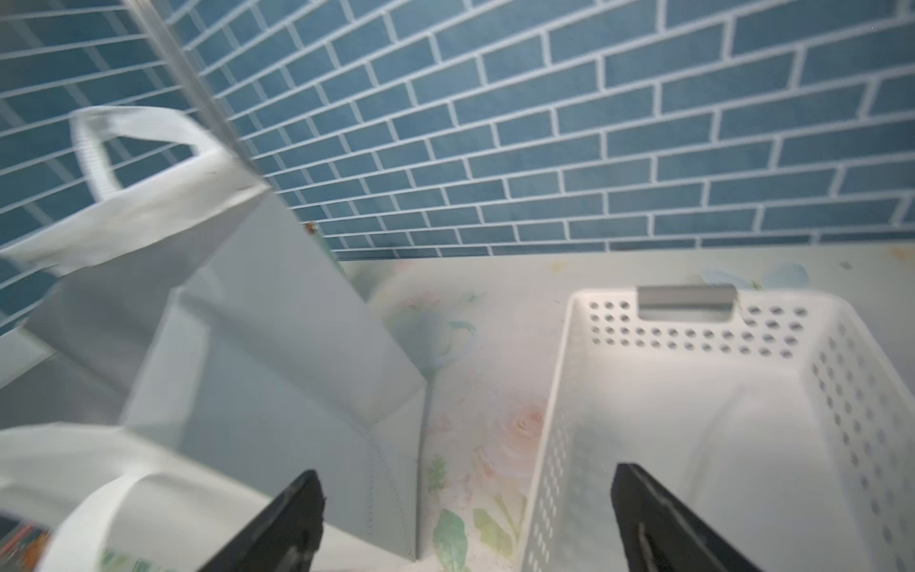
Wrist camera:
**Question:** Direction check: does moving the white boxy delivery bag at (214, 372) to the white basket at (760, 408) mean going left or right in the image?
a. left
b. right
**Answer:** b

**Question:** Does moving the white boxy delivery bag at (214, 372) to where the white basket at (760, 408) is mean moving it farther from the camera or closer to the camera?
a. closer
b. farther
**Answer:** b

